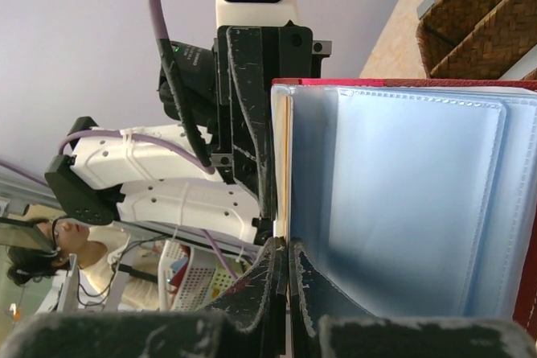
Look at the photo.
### The woven basket at (477,35) sits on which side of the fingers, left or right? Return JSON.
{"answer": "right"}

### Would a 56cm advance of the TCP along its approach vector fall short of the woven basket at (477,35)? Return JSON.
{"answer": false}

